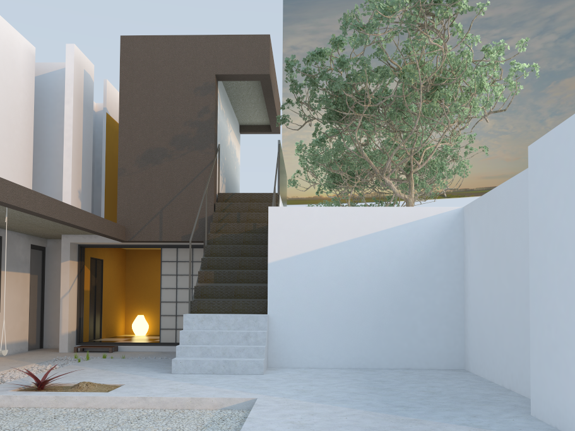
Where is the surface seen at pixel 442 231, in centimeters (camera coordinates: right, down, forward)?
(216, 23, 773)

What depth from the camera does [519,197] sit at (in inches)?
224

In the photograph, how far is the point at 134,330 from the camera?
12920 millimetres

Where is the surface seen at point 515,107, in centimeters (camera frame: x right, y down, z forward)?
(813, -381, 2027)

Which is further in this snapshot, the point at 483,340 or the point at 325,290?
the point at 325,290

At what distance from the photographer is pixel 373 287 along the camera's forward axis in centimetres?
766

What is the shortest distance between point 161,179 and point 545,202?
726 centimetres

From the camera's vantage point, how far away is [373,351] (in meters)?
7.52

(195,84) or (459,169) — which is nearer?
(195,84)

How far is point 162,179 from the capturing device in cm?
1020

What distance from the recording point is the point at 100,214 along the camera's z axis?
13.7 meters

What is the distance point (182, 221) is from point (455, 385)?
19.1 feet

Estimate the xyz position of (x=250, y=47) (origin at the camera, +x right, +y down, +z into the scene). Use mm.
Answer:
(-660, -3014, 10501)

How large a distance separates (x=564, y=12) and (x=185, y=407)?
65.7ft

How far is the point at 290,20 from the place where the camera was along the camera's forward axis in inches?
932

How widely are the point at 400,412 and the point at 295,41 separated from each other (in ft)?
68.4

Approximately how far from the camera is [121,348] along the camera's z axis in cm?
1045

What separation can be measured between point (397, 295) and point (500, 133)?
1475cm

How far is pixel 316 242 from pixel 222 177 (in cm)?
393

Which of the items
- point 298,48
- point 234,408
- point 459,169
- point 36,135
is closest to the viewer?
point 234,408

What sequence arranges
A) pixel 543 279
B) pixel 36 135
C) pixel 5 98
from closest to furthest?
1. pixel 543 279
2. pixel 5 98
3. pixel 36 135

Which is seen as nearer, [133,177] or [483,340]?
[483,340]

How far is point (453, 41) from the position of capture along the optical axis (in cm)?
2167
